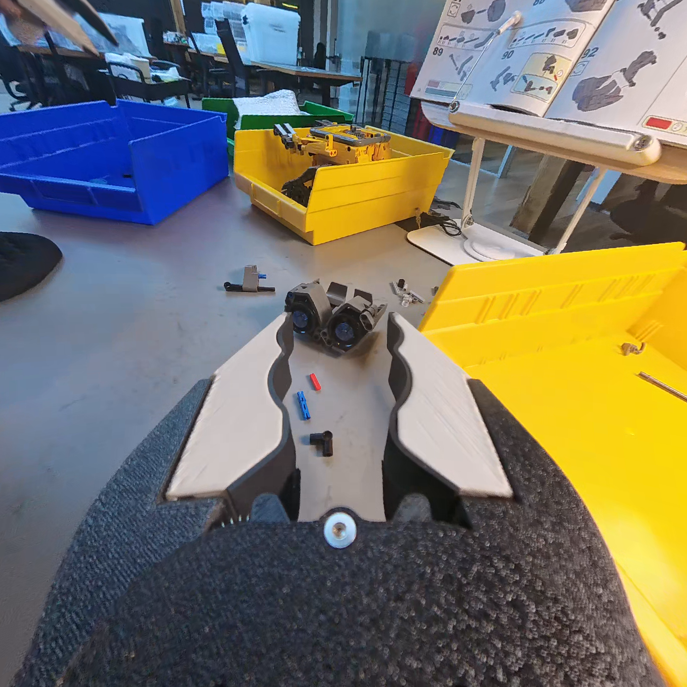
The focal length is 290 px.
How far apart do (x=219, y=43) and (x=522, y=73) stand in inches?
197.40

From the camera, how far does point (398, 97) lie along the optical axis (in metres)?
4.499

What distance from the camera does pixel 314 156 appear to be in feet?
1.434

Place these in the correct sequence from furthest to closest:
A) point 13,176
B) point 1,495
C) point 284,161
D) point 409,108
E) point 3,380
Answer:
point 409,108, point 284,161, point 13,176, point 3,380, point 1,495

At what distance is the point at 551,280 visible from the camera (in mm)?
229

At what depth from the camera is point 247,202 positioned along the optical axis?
50.7cm

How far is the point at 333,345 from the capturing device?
0.255m

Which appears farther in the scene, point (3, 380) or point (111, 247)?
point (111, 247)

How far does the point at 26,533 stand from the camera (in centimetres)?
15.4

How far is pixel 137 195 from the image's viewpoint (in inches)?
14.52

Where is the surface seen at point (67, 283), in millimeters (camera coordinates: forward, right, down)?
(307, -294, -64)

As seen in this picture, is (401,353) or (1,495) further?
(1,495)

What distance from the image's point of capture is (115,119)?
52.9 cm

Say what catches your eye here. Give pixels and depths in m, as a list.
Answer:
- blue bin [111,159]: 0.530 m
- red pin [314,381]: 0.236 m
- black axle [266,290]: 0.323 m
- large yellow bin [557,372]: 0.269 m
- blue pin [303,405]: 0.220 m
- instruction stand [550,134]: 0.287 m

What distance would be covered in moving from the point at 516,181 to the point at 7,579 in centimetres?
445.3

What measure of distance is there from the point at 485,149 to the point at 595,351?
500.7 centimetres

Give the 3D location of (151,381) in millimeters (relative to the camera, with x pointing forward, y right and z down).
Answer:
(228, -152, 30)

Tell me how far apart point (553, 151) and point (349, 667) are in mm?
421
